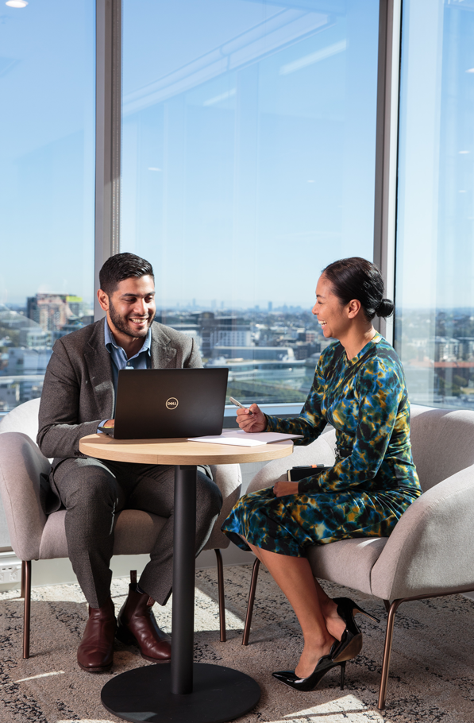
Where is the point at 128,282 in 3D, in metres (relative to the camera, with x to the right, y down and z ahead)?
(-0.38, -0.28, 2.40)

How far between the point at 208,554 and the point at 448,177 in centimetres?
208

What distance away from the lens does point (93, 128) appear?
315 cm

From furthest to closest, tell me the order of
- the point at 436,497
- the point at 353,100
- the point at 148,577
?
the point at 353,100 > the point at 148,577 > the point at 436,497

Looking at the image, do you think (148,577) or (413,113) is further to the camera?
(413,113)

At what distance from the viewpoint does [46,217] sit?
3084 mm

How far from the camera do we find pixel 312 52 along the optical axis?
11.4ft

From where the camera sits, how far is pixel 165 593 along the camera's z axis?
2.28 meters

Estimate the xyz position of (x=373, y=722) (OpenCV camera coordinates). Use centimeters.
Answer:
(38, 100, 191)

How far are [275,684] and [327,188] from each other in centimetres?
240

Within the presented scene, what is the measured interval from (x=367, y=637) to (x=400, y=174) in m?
2.29

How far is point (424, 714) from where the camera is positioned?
1.94m

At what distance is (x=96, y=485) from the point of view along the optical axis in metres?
2.20

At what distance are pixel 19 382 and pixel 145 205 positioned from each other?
0.99 m

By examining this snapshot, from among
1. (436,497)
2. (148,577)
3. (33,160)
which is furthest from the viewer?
(33,160)

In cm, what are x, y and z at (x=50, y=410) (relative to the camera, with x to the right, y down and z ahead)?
(-64, 17, 237)

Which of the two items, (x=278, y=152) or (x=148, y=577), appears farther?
(x=278, y=152)

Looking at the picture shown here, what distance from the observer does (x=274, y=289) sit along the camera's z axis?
3449mm

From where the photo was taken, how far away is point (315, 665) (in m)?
2.08

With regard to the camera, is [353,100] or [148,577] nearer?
[148,577]

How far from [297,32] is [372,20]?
437 mm

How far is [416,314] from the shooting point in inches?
136

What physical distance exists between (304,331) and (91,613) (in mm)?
1831
